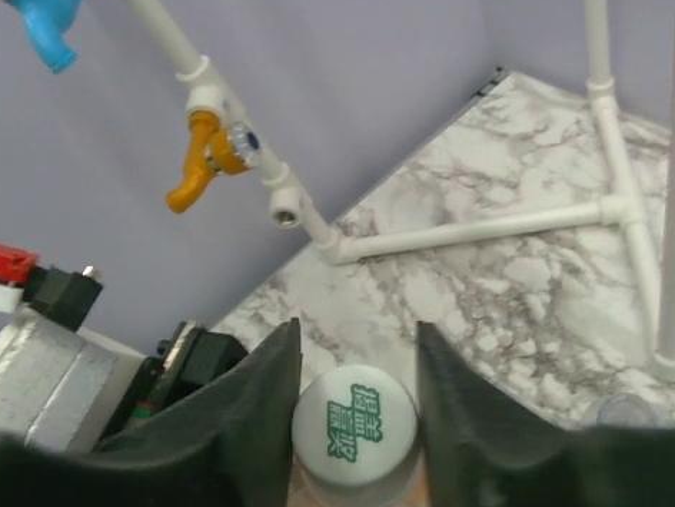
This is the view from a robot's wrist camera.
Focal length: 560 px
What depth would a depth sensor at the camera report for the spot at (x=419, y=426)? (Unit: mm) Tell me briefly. The distance from the camera to the spot at (x=419, y=426) is 127 mm.
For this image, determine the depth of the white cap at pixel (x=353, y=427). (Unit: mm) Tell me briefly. The white cap at pixel (x=353, y=427) sits 121 mm from the camera.
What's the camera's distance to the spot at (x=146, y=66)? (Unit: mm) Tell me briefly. The distance between the lens and the spot at (x=146, y=66) is 596 mm.
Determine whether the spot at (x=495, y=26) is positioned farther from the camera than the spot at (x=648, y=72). yes
